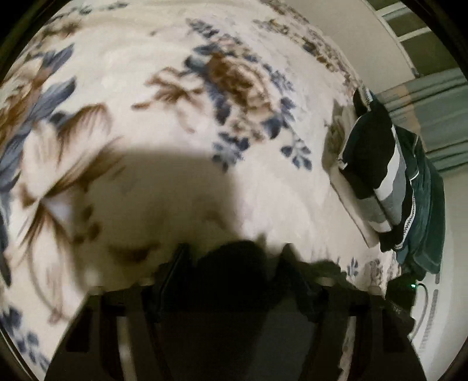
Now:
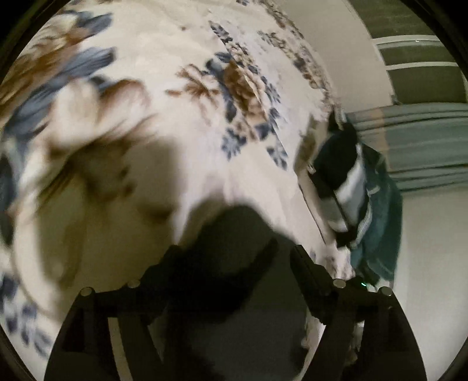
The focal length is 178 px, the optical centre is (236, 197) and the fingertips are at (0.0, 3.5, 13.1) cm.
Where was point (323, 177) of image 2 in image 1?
[356, 171]
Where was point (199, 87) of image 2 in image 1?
[175, 91]
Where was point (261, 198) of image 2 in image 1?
[280, 211]
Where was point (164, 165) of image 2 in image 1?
[135, 194]
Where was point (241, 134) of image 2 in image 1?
[239, 135]
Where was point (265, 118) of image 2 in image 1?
[272, 110]
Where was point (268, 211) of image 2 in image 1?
[291, 226]
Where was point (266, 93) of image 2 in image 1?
[272, 81]
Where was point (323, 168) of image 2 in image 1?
[354, 161]
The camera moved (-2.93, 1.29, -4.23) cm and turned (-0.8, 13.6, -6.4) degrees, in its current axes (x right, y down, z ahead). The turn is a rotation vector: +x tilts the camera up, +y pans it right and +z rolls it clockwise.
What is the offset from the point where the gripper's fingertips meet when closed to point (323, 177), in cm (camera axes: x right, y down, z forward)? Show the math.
Same point in image 1: (356, 171)
Lens distortion: too large to triangulate
Depth ≈ 26.7 cm
Right of the camera ≈ 14.3 cm
Down from the camera ≈ -3.3 cm
From the fingertips = (right, down, depth) - fingertips = (14.3, -3.3, 26.7) - (0.0, 3.5, 13.1) = (14.3, -6.8, 13.6) cm
If I closed now, would that point be between the fingertips? no
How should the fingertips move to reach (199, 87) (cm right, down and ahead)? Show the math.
Same point in image 1: (175, 91)
Lens distortion: large, but it has little effect on this depth
Corrected for the turn = (175, 91) rotated by (0.8, -13.6, 6.4) degrees = (136, 66)
Disparity in x = 136 - 199 = -63 px
Pixels from centre = 136 - 236 = -100 px
Depth = (focal length · move right - pixels from centre · move ahead) / disparity = (178 · (-2.93) - (-100) · (-4.23)) / (-63) = (-521.54 - 423) / (-63) = -944.54 / (-63) = 15.0 cm
Right of the camera ≈ -3.7 cm
Down from the camera ≈ -10.9 cm
From the fingertips = (right, down, depth) - fingertips = (-3.7, -10.9, 15.0) - (0.0, 3.5, 13.1) = (-3.7, -14.4, 1.9) cm
If I closed now, would that point be between the fingertips? no
